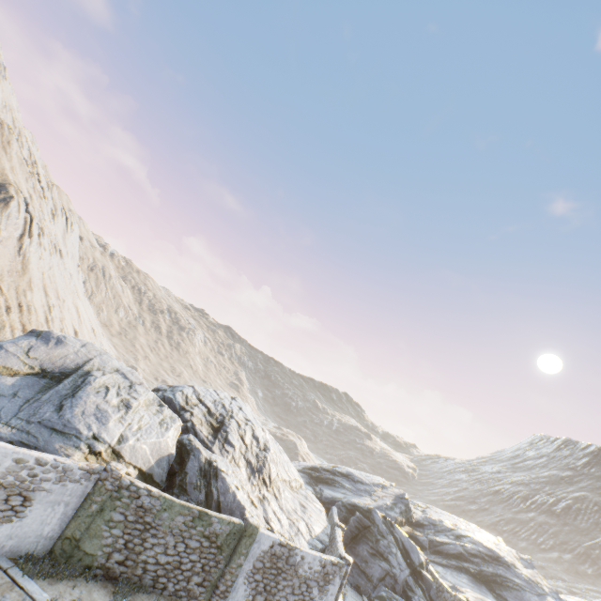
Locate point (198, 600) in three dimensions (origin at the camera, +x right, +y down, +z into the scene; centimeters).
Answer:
(-406, 1197, 1198)

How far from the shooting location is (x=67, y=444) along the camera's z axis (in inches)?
448

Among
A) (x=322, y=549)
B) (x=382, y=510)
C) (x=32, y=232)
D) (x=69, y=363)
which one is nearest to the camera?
(x=69, y=363)

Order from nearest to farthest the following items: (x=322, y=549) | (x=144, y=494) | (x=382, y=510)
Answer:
1. (x=144, y=494)
2. (x=322, y=549)
3. (x=382, y=510)

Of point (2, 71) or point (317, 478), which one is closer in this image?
point (317, 478)

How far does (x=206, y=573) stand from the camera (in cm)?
1220

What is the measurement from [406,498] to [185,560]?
26531mm

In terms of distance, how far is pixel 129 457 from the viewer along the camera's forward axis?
13.1 metres

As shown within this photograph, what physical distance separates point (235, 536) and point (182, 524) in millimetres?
2381

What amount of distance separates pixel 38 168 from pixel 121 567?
68.6 meters

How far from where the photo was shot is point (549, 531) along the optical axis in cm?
7919

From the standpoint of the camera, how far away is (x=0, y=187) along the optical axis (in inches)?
1205

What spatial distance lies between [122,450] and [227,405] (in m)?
13.4

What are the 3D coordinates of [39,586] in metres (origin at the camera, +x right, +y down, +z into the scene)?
(-8.00, 8.78, 9.23)

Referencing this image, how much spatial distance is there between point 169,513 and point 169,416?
584 cm

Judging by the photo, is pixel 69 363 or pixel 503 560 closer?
pixel 69 363

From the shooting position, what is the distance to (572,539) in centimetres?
7594

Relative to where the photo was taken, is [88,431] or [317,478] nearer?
[88,431]

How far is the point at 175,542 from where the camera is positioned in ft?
38.8

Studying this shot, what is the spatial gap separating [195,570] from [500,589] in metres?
29.6

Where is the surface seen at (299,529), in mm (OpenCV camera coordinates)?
(-90, 14684, 19297)

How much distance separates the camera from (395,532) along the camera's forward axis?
23.9 m

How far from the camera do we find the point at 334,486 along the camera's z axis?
31719 millimetres
